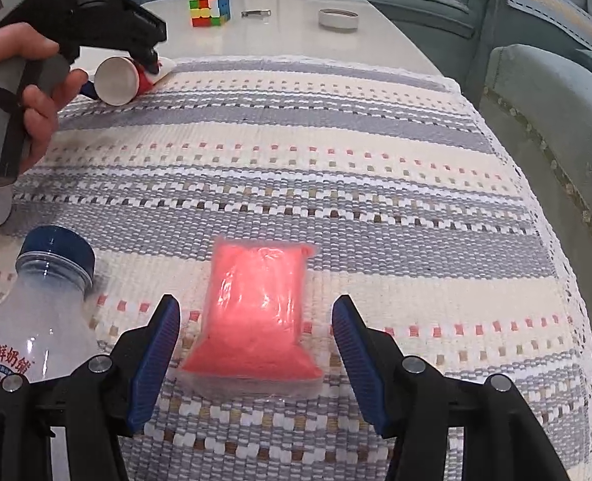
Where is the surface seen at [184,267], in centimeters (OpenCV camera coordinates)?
(-5.5, 1.4, 15.0)

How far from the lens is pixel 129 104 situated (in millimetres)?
252

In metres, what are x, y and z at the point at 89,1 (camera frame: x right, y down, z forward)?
(-0.124, -0.150, 0.123)

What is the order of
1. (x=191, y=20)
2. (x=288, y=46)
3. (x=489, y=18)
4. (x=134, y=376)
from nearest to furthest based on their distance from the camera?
(x=134, y=376), (x=288, y=46), (x=191, y=20), (x=489, y=18)

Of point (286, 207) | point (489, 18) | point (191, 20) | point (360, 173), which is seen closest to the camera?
point (286, 207)

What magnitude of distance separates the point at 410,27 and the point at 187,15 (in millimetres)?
772

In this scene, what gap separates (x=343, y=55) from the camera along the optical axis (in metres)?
0.352

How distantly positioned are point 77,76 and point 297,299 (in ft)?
0.623

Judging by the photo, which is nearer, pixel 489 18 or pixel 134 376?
pixel 134 376

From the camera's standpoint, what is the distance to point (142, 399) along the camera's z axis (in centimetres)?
6.8

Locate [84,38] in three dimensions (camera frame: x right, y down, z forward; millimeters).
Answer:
(-142, -141, 149)

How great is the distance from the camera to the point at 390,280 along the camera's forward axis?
0.501ft

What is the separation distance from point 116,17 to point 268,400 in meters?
0.243

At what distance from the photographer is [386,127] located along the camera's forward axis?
0.241m

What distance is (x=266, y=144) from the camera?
214 millimetres

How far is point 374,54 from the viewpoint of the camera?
1.206 feet

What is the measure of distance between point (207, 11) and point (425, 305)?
54.2 centimetres

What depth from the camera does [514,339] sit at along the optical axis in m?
0.133

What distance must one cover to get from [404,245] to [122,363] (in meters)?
0.145

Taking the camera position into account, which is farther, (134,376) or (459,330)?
(459,330)

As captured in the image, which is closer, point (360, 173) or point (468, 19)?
point (360, 173)

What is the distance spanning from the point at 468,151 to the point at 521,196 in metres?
0.059

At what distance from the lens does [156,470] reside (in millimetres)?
91
